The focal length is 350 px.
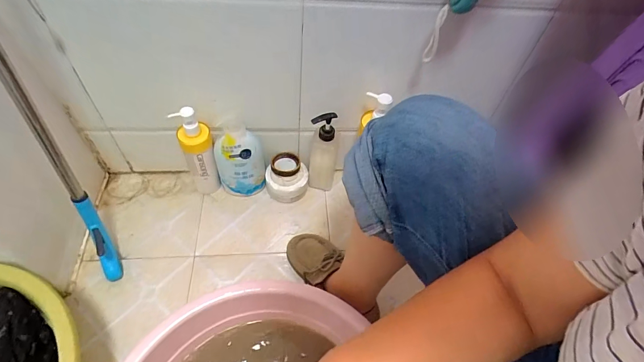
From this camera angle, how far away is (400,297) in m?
0.764

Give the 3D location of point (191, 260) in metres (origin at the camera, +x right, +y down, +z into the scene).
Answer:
(-0.289, 0.176, 0.774)

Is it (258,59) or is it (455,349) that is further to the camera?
(258,59)

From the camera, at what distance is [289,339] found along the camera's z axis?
58.8 centimetres

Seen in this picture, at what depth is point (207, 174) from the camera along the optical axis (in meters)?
0.836

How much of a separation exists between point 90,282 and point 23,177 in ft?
0.823

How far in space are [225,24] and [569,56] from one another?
70.3 cm

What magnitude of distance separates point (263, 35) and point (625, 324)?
2.423ft

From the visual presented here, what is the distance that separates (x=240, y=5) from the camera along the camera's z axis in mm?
620

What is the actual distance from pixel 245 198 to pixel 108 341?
0.406 metres

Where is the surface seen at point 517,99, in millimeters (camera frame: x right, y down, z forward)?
(433, -180, 772)

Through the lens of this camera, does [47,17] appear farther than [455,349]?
Yes

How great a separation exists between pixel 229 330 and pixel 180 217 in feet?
1.177

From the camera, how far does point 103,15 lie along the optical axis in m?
0.581

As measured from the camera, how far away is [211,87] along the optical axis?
3.055ft

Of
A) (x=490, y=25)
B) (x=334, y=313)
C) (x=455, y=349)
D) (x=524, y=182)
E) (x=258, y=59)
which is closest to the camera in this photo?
(x=455, y=349)

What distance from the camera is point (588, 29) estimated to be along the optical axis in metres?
0.685

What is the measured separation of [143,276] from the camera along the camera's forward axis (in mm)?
748

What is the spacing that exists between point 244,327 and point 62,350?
26.0cm

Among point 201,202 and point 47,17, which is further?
point 201,202

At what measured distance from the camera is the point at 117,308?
2.308ft

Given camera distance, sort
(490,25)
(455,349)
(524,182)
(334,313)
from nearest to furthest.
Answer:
1. (455,349)
2. (524,182)
3. (334,313)
4. (490,25)

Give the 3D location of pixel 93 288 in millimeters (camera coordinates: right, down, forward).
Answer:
(-477, 224, 728)
